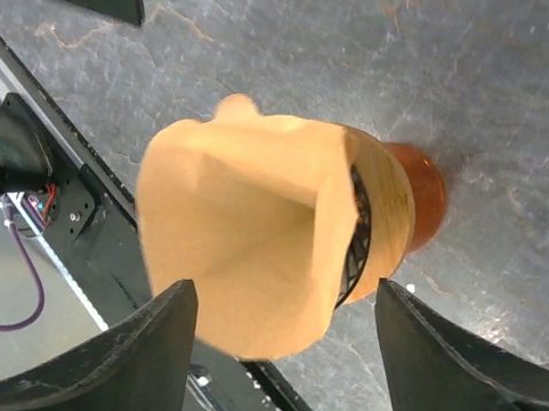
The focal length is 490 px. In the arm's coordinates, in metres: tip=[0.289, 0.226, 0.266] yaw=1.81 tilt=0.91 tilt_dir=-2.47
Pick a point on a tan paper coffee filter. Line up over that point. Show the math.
Tan paper coffee filter: pixel (244, 190)
Where the gripper would land: (335, 273)
Error right in the picture: about -0.059 m
Error up in the picture: about 0.031 m
Picture right, in the arm's axes = (cos(yaw), sin(yaw)) = (cos(1.81), sin(1.81)) = (-0.237, 0.972)
Picture up, in the arm's axes = (-sin(yaw), cos(yaw)) = (-0.972, -0.237)
Move = error right * picture right + error up * picture up = -0.059 * (-0.237, 0.972) + 0.031 * (-0.972, -0.237) = (-0.016, -0.065) m
Goal = tip + move = (0.289, 0.226) + (-0.016, -0.065) = (0.273, 0.161) m
Length of the move = sqrt((-0.016)^2 + (-0.065)^2) = 0.067 m
Lined up before moving (within 0.02 m)? 0.067 >= 0.02, so no
